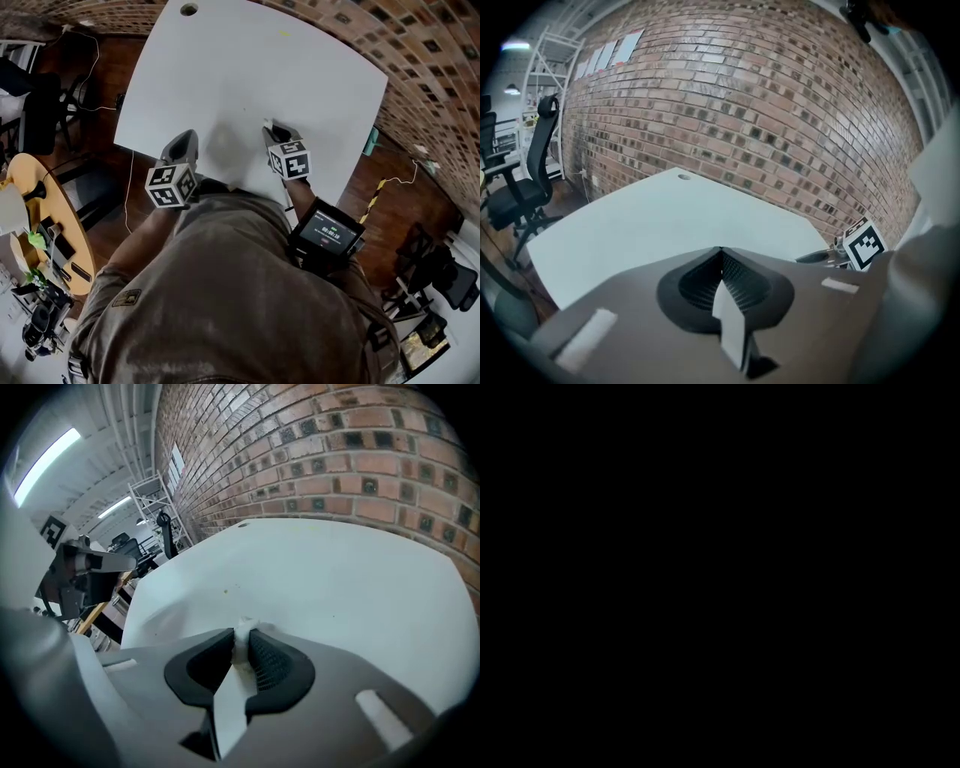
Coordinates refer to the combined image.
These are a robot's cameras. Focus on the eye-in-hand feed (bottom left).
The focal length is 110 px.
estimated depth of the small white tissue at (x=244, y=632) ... 10.2 centimeters.
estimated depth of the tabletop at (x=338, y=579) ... 12.2 centimeters.
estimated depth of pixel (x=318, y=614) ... 10.1 centimeters.
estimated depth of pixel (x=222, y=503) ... 67.8 centimeters.
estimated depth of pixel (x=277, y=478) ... 33.1 centimeters.
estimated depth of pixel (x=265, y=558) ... 21.4 centimeters.
